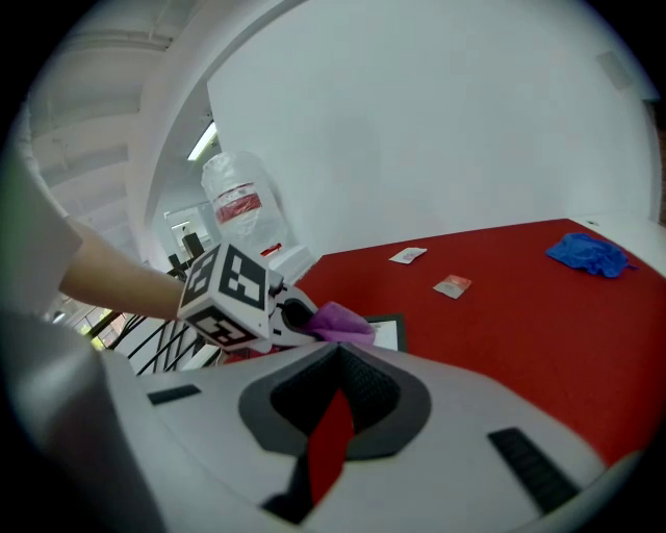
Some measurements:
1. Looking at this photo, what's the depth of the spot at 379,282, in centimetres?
Approximately 41.9 cm.
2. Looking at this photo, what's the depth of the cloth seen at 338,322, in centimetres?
Approximately 22.0 cm.
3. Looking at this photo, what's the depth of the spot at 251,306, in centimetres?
Approximately 12.4 cm.
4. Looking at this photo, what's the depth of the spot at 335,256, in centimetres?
Approximately 72.2 cm.
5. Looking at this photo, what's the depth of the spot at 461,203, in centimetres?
Approximately 46.8 cm.
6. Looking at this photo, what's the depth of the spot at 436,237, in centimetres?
Approximately 54.2 cm.
